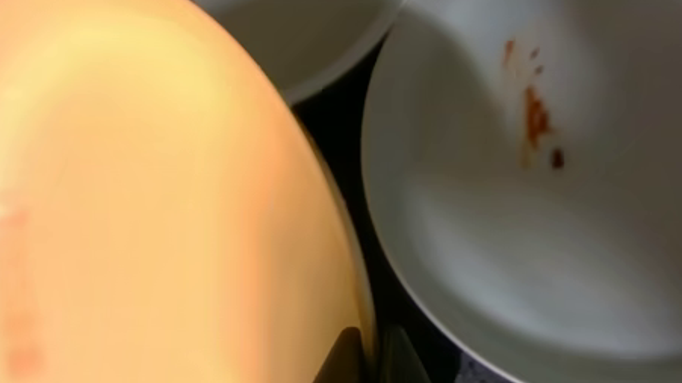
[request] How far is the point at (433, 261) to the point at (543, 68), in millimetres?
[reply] 88 mm or so.
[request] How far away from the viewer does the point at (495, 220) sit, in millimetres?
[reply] It's roughly 192 mm from the lens.
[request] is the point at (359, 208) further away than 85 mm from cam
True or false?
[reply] true
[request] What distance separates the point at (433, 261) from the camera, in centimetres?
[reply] Maybe 19.1 cm.
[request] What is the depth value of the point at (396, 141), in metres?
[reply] Close to 0.198 m.
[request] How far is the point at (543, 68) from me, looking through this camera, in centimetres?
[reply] About 19.1 cm.
